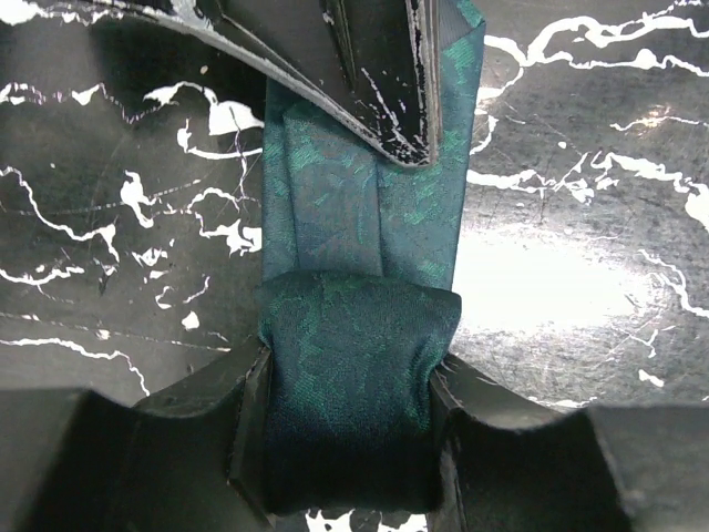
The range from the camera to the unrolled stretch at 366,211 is 152 mm.
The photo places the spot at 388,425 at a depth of 101 mm.
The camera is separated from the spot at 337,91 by 127 mm.
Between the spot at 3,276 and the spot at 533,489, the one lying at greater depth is the spot at 3,276.
